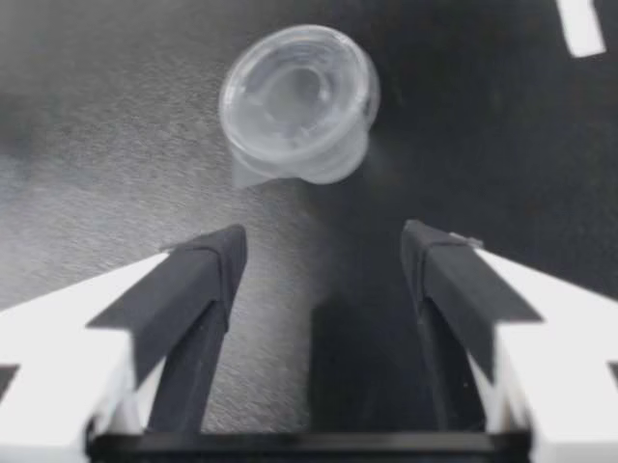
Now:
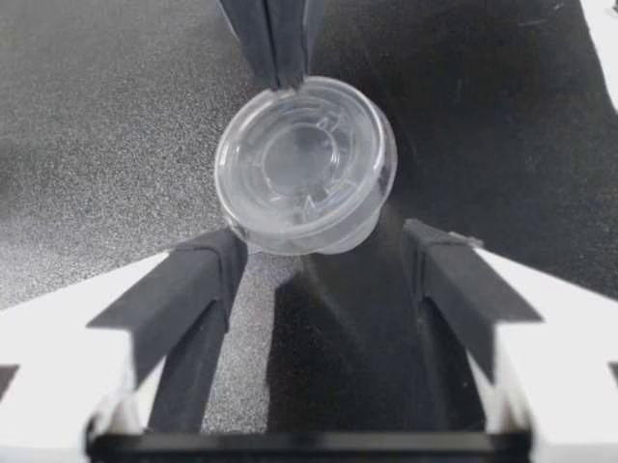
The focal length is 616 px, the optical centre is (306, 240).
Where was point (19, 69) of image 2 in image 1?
[40, 28]
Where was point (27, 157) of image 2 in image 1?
[51, 106]
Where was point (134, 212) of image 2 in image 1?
[150, 152]
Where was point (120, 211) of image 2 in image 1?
[137, 151]
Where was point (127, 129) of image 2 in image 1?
[142, 79]
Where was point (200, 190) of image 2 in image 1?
[209, 131]
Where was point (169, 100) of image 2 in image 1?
[180, 53]
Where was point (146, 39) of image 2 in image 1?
out of view
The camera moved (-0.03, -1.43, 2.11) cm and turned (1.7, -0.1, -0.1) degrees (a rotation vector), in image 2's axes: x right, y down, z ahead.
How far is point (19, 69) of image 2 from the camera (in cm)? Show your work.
In image 1: (40, 28)
Lens distortion: small
Corrected for the turn = (40, 28) rotated by (-1.7, 0.1, 0.1) degrees = (44, 48)
Parallax in x = 44 - 19 = 25 px
Pixels from centre = 44 - 306 = -262 px
Depth = (focal length * move right - pixels from centre * move ahead) / parallax = (616 * (-0.03) - (-262) * 2.11) / 25 = (-18.48 - (-552.82)) / 25 = 534.34 / 25 = 21.4 cm
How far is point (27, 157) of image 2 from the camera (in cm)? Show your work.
In image 1: (51, 106)
Lens distortion: small
Corrected for the turn = (51, 106) rotated by (-1.7, 0.1, 0.1) degrees = (54, 125)
Parallax in y = 125 - 157 = -32 px
Pixels from centre = 125 - 240 = -115 px
Depth = (focal length * move down - pixels from centre * move ahead) / parallax = (616 * (-1.43) - (-115) * 2.11) / (-32) = (-880.88 - (-242.65)) / (-32) = -638.23 / (-32) = 19.9 cm
